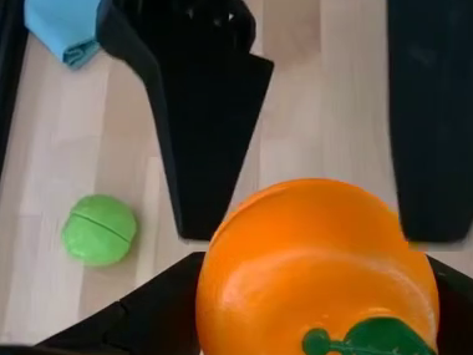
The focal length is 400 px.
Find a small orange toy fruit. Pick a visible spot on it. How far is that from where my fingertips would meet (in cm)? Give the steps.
Where the fingertips would meet: at (309, 271), depth ~ 11.0 cm
Small orange toy fruit: at (314, 283), depth ~ 7.2 cm
Forward = object depth - fingertip depth = 7.2 - 11.0 = -3.8 cm
Right of the fingertips ~ -0.3 cm
Down from the fingertips ~ -0.4 cm
Total distance = sqrt(forward**2 + right**2 + down**2) = sqrt((-3.8)**2 + (-0.3)**2 + (-0.4)**2) = 3.8 cm
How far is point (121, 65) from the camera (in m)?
0.35
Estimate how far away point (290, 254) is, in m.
0.07
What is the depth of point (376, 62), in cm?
29.5
